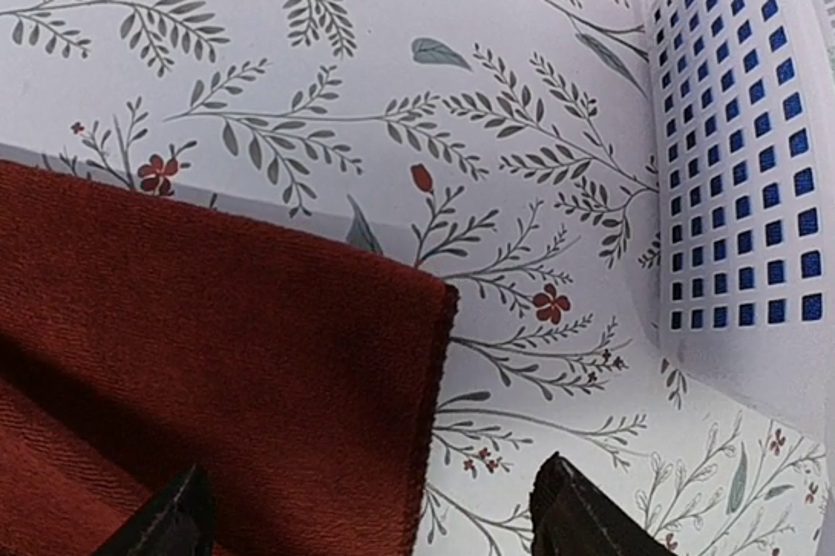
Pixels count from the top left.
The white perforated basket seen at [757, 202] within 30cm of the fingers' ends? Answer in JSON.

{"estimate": true}

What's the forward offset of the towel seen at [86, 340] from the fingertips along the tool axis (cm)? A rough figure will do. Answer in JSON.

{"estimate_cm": 4}

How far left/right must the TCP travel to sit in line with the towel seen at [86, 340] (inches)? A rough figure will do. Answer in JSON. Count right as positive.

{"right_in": -3}

